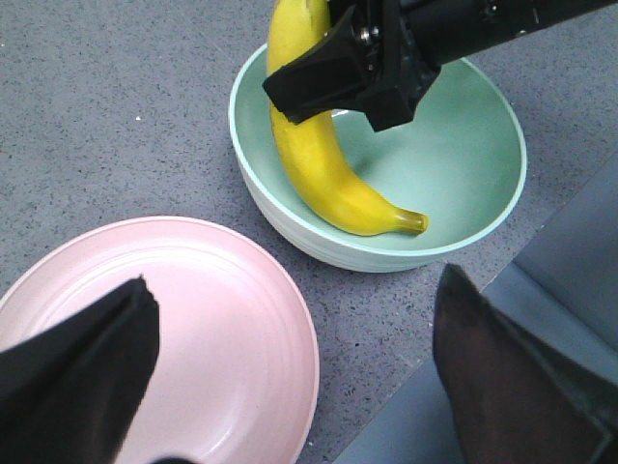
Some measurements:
Looking at this photo, what's the depth of point (x=100, y=301) (m)? Answer in JSON.
=> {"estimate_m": 0.095}
Estimate the distance between the camera and point (x=110, y=42). Use m. Answer in JSON.
=> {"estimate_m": 0.445}
Does point (x=459, y=315) lie farther from the camera than point (x=585, y=374)? Answer in JSON.
=> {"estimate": true}
Going by depth from the camera, is point (x=358, y=285) the nearer one relative to point (x=246, y=19)? Answer in JSON.
=> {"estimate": true}
At what distance from the camera does point (x=286, y=229) appear (m)? Answer in JSON.
=> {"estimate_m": 0.284}
What's the distance between point (x=110, y=42) and point (x=358, y=285) (m)? Answer in JSON.
=> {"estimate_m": 0.322}
